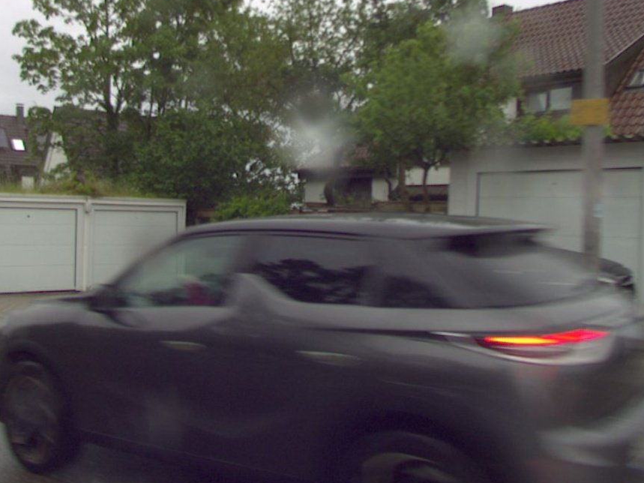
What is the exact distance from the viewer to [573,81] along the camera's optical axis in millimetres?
6320

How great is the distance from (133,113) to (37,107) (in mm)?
3137

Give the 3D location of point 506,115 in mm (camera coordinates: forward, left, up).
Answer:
(11030, -2568, 1753)

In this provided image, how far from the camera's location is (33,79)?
23732 millimetres

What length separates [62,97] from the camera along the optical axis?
22852 mm

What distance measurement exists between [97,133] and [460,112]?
17450 mm

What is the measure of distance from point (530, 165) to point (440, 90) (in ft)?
6.91

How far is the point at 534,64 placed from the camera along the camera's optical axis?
11490mm

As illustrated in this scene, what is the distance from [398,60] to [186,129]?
1212 centimetres

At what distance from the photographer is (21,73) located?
81.8 ft

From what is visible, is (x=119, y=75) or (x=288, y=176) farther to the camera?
(x=288, y=176)

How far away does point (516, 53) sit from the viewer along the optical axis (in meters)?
10.9

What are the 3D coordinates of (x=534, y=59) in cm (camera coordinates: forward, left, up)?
(1148, -309, 262)

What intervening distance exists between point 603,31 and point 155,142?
20.7m

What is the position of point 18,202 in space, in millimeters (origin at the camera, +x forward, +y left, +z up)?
(17377, 7389, 904)

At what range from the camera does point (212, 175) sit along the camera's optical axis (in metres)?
20.9

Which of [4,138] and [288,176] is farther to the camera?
[4,138]

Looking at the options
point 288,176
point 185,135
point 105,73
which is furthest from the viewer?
point 288,176

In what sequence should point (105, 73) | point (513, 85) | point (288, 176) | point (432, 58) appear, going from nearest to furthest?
point (513, 85)
point (432, 58)
point (105, 73)
point (288, 176)

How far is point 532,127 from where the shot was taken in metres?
14.2

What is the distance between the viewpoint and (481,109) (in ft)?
35.3

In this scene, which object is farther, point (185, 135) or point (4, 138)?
point (4, 138)

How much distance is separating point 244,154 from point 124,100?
6.15m
